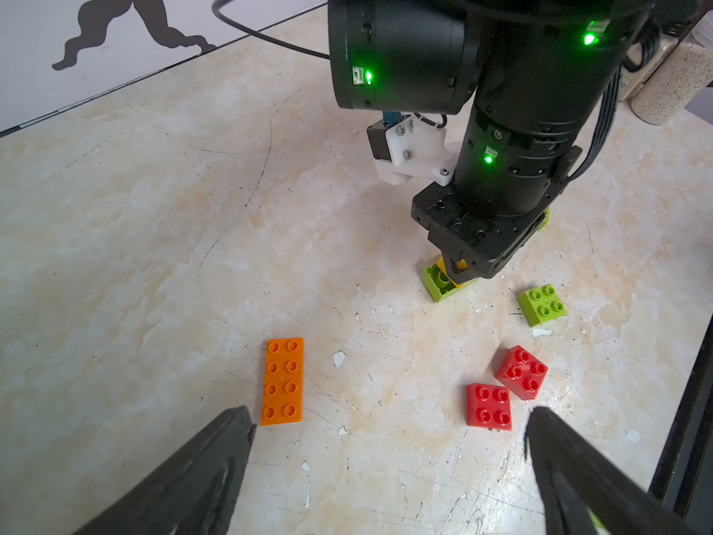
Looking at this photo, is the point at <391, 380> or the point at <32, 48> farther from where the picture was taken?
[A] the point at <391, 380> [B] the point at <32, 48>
B
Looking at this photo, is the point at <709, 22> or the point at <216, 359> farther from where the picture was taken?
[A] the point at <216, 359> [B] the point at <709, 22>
B
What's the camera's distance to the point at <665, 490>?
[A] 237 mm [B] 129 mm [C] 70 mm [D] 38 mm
A
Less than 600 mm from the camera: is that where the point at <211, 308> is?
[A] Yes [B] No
A
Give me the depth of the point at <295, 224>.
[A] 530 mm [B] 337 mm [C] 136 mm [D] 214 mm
B
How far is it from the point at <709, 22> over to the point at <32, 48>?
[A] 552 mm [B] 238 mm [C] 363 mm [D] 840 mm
D
